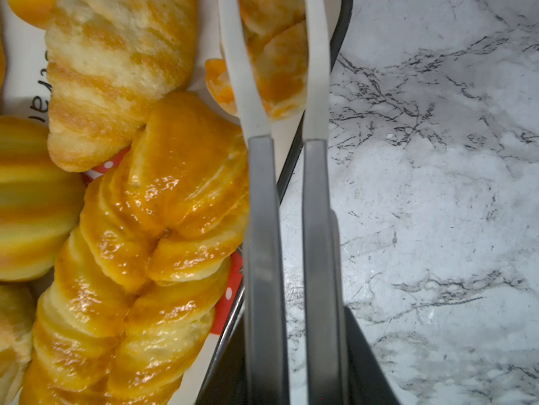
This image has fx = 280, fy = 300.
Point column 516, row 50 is 0.0 centimeters above the work surface.
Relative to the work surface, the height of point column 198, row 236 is 4.1 centimeters.
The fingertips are 10.6 centimeters off the work surface.
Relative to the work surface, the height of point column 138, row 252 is 3.6 centimeters.
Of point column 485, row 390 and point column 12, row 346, point column 485, row 390 is lower.
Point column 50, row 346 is 4.1 centimeters above the work surface.
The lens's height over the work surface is 19.4 centimeters.
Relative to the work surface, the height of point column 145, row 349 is 3.9 centimeters.
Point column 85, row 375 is 3.7 centimeters above the work surface.
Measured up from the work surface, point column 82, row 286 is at 4.1 centimeters.
